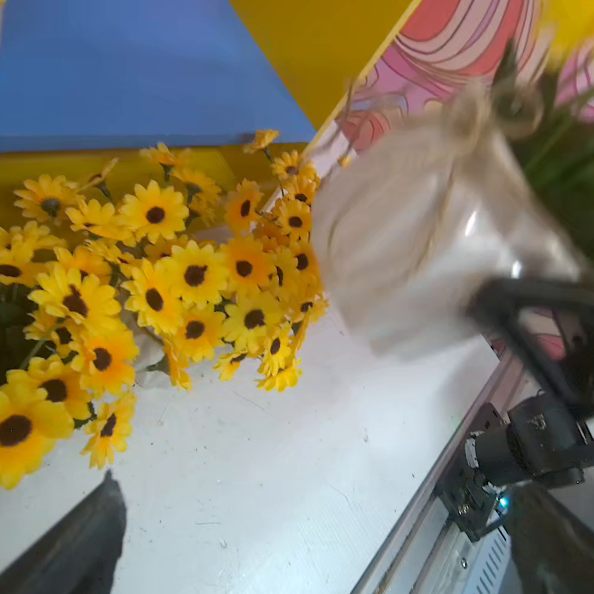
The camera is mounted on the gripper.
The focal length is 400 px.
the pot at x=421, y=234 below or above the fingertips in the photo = Above.
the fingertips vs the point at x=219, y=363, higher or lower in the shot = Lower.
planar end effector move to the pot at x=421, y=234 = Right by 3.7 centimetres / up by 3.7 centimetres.
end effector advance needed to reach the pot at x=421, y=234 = 6.9 centimetres.
